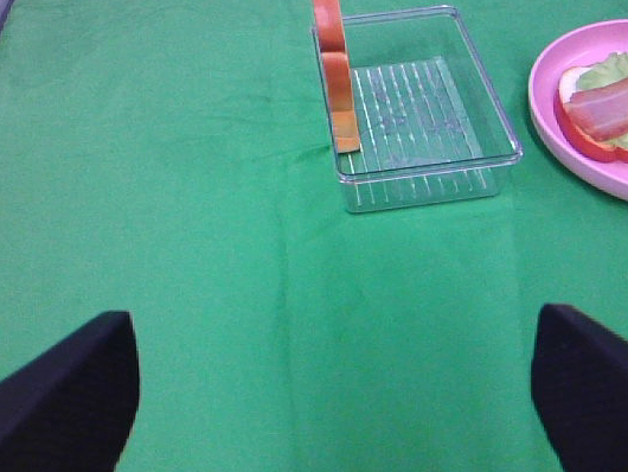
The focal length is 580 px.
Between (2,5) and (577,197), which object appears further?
(2,5)

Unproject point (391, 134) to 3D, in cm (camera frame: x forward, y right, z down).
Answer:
(49.1, 6.6, -8.6)

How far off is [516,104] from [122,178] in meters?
0.340

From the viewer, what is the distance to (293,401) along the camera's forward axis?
1.205ft

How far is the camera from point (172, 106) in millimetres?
532

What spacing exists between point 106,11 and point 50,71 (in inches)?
4.11

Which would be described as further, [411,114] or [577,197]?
[411,114]

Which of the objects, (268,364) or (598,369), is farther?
(268,364)

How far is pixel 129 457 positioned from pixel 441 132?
33.2cm

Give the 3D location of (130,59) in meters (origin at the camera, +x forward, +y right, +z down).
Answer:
(0.575, -0.180, -0.174)

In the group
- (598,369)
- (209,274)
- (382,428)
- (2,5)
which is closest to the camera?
(598,369)

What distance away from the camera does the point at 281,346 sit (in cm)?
38.8

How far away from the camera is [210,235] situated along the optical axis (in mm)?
444

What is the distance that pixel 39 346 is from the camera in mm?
403

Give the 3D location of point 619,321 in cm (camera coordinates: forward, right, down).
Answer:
(38.0, 19.8, 5.5)

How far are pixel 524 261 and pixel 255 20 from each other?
0.372m

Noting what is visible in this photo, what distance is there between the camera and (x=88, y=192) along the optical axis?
1.569 feet

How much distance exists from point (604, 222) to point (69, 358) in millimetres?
414

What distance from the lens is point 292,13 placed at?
0.604 metres

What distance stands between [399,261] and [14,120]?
371mm

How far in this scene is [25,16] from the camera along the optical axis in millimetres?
631

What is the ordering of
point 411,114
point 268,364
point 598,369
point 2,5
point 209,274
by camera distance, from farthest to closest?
point 2,5
point 411,114
point 209,274
point 268,364
point 598,369

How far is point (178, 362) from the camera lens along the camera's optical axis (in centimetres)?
38.8
